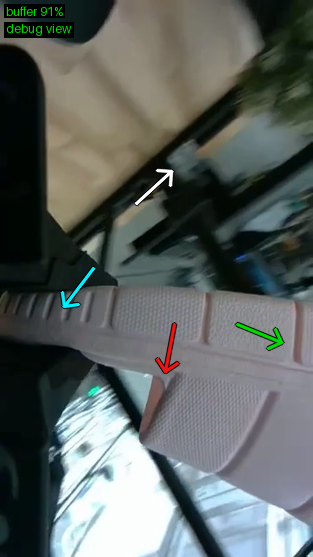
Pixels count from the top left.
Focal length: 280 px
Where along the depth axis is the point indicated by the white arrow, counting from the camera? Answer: 57.6 cm
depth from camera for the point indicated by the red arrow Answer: 7.2 cm
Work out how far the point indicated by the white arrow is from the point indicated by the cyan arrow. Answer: 55.4 cm
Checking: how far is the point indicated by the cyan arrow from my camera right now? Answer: 7.7 cm
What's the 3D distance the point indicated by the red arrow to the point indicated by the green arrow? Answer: 2.9 cm
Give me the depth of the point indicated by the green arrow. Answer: 6.6 cm
